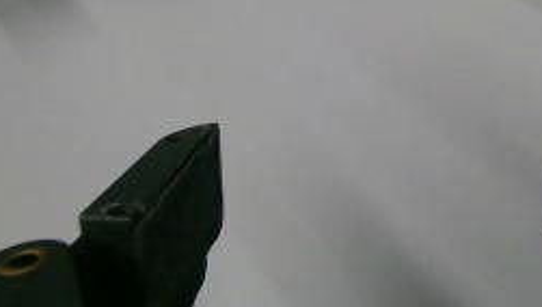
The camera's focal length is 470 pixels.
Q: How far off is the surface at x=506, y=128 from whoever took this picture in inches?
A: Approx. 6.6 inches.
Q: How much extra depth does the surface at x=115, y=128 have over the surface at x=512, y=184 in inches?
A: Approx. 3.0 inches.
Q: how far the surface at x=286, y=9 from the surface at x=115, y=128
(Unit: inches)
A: Approx. 4.0 inches.
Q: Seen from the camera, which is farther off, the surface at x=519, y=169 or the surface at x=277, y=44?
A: The surface at x=277, y=44.
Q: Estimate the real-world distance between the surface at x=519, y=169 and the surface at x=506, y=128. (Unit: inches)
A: Approx. 0.7 inches.
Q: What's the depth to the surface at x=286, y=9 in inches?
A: Approx. 9.5 inches.
